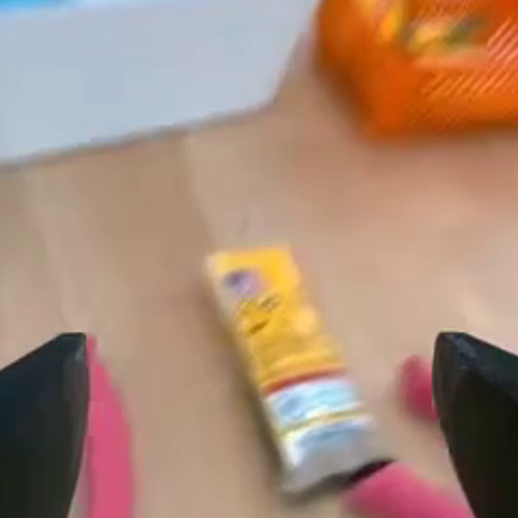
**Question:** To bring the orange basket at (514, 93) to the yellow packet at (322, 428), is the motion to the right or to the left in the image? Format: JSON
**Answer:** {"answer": "left"}

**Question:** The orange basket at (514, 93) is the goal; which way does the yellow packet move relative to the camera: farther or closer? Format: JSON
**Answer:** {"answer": "farther"}

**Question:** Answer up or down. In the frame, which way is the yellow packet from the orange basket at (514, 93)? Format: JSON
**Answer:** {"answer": "down"}

